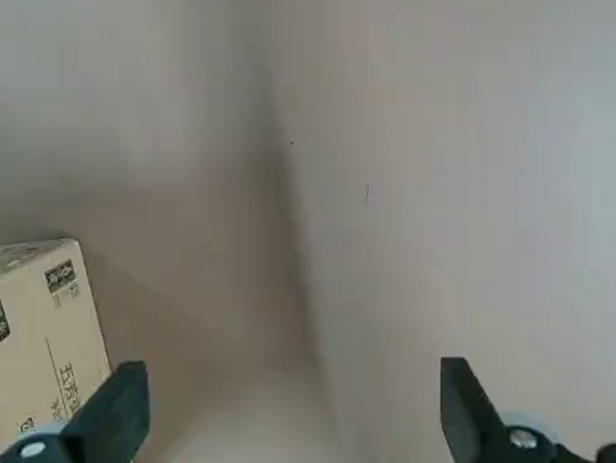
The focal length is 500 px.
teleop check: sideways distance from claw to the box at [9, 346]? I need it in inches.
11.1 inches to the left

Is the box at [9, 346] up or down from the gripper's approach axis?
down

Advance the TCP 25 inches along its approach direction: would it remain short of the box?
no

